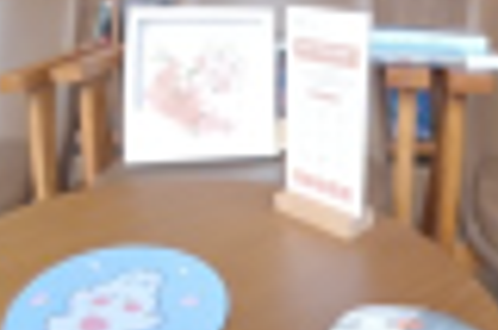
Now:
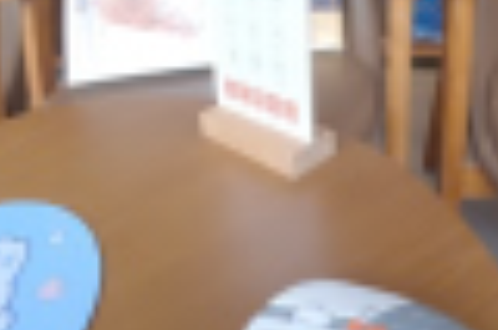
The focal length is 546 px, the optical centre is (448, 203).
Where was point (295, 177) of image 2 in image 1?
[349, 239]
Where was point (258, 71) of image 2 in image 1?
[322, 166]
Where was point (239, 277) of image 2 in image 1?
[324, 295]
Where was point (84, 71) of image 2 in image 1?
[138, 153]
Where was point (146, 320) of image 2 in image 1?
[266, 319]
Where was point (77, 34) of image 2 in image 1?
[133, 120]
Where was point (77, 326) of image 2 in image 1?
[217, 322]
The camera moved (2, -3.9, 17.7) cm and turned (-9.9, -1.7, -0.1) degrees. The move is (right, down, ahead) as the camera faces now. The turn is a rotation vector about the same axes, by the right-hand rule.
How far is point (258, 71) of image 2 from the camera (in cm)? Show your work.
In image 1: (322, 166)
Lens distortion: too large to triangulate
Estimated depth ≈ 34.5 cm
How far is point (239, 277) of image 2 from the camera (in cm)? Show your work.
In image 1: (324, 295)
Lens distortion: too large to triangulate
Estimated depth ≈ 26.7 cm
